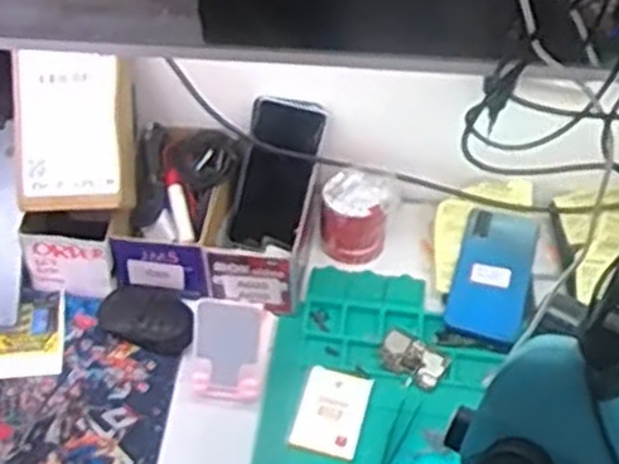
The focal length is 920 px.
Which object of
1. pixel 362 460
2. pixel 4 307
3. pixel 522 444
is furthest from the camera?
pixel 4 307

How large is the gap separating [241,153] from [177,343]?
22.1 cm

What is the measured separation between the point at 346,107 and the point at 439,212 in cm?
16.0

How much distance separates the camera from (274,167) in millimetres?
999

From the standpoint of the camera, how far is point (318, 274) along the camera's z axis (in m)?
1.02

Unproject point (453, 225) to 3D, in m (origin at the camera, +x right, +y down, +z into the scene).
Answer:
(0.160, -0.008, 1.049)

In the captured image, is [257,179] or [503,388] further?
[257,179]

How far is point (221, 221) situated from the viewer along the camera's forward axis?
985 mm

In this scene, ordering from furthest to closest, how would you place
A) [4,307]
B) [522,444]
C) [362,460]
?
1. [4,307]
2. [362,460]
3. [522,444]

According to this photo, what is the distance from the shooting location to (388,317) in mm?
977

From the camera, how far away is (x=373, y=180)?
1010 mm

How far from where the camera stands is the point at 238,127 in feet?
3.35

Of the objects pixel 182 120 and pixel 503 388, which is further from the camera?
pixel 182 120

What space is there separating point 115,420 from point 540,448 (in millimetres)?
473

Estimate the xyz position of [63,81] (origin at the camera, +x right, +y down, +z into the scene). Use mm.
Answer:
(-250, -154, 923)

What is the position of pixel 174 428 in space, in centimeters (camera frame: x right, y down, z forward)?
(-13.4, 19.5, 90.1)

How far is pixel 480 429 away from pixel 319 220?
0.49m

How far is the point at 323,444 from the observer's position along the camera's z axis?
2.882ft

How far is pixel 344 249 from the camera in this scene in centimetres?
104.0

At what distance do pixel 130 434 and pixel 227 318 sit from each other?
14.8 cm

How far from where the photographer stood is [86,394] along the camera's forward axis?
0.92 meters

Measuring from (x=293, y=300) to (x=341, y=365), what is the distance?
9.5 centimetres
